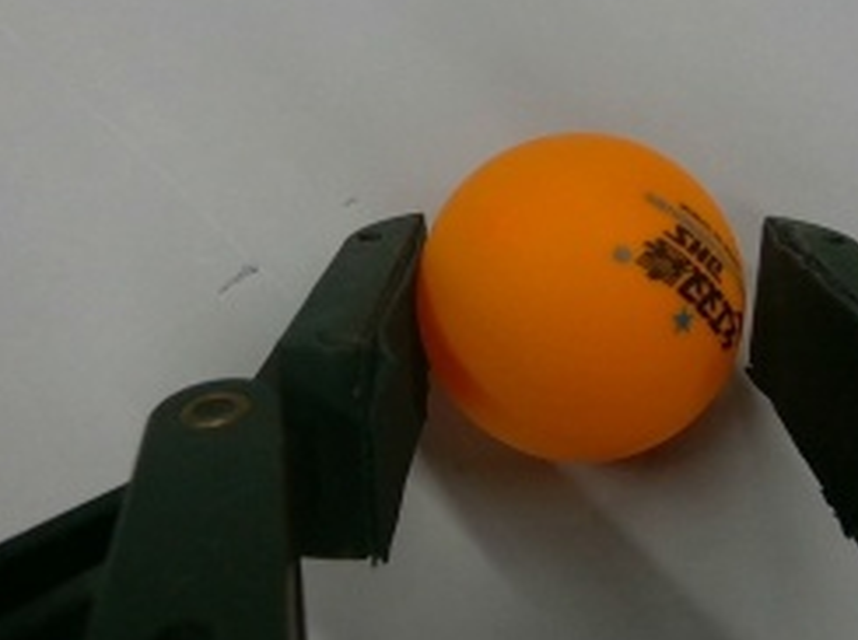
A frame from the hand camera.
Query: Judging by the image, how wide do you think the orange ball at 579,274 is? I need it in mm. Use a full sentence.
Result: To fit around the orange ball at 579,274, the fingers should spread 32 mm.
Query: For this image, determine the depth of the orange ball at 579,274. I need it in mm. Use a full sentence.
Result: The orange ball at 579,274 has a depth from the camera of 68 mm.
